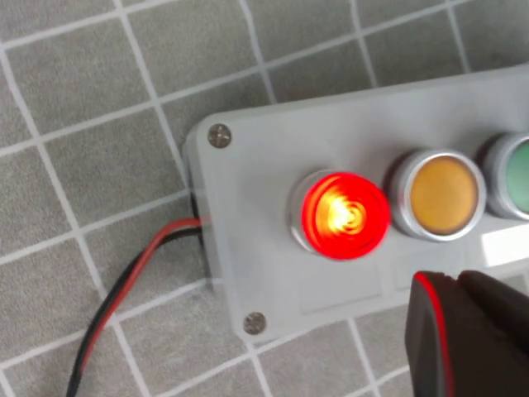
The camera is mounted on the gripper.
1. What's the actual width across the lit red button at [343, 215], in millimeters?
25 millimeters
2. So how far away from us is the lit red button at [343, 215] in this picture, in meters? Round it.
0.14 meters
